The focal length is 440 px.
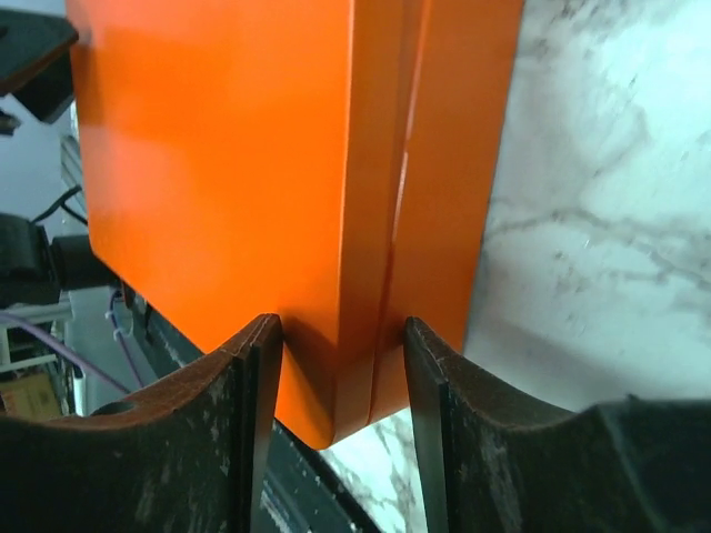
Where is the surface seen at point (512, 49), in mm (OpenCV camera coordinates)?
(53, -77, 150)

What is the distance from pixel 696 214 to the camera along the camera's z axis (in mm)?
122

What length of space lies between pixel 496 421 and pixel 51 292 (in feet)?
1.671

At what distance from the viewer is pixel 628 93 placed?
13.0 centimetres

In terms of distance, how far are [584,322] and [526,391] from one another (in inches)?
1.46

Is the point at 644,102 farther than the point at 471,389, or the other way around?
the point at 644,102

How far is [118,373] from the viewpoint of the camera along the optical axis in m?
0.594

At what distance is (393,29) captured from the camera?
0.368ft

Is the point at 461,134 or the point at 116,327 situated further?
the point at 116,327

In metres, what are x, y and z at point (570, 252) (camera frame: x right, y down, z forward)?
(0.073, -0.006, 0.149)

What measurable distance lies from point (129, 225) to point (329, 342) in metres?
0.195

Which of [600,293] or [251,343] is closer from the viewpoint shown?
[251,343]

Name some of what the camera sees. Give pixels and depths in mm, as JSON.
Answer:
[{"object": "box", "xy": [222, 146], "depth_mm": 161}]

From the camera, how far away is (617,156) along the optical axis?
135 mm

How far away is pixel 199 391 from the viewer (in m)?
0.082

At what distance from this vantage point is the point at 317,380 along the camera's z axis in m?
0.140

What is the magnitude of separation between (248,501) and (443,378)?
0.055 m

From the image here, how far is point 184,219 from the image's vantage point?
0.650ft
